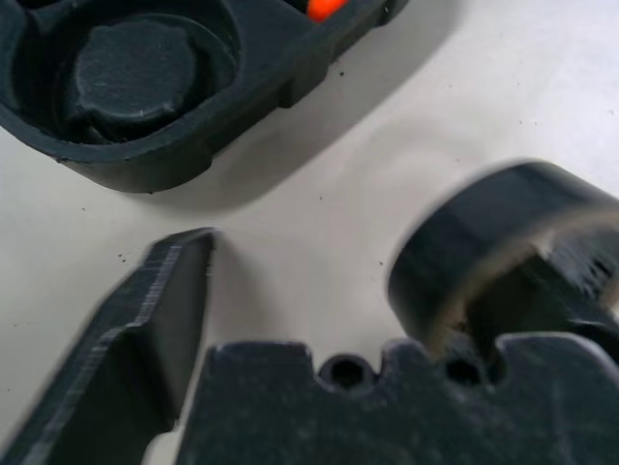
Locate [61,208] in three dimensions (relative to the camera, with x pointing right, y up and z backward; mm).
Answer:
(-67, 6, -104)

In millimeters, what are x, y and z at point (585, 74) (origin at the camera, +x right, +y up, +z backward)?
(91, 51, -125)

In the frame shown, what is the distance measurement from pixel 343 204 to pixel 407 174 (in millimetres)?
21

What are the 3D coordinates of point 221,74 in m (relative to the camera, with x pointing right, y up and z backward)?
(-0.023, 0.042, -0.104)

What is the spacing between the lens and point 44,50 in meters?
0.10

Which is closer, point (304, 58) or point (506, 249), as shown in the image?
point (506, 249)

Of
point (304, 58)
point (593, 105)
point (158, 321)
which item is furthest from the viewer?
point (593, 105)

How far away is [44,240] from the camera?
0.335ft

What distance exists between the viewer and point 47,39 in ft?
0.32

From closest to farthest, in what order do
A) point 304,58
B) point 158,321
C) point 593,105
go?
point 158,321 < point 304,58 < point 593,105

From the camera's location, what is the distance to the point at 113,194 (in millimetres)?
106

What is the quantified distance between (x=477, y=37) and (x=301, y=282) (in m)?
0.10

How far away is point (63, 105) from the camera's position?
97 mm

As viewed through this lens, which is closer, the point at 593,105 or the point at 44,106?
the point at 44,106

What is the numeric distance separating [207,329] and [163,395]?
0.03 m

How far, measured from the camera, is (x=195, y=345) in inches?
3.32

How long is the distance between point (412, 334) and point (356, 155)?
0.06m

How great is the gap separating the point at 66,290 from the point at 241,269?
0.04 m

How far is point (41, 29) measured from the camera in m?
0.10

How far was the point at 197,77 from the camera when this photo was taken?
0.10m

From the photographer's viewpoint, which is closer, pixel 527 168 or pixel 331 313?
pixel 527 168

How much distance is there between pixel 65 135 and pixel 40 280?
1.51 inches

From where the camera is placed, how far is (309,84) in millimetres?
110
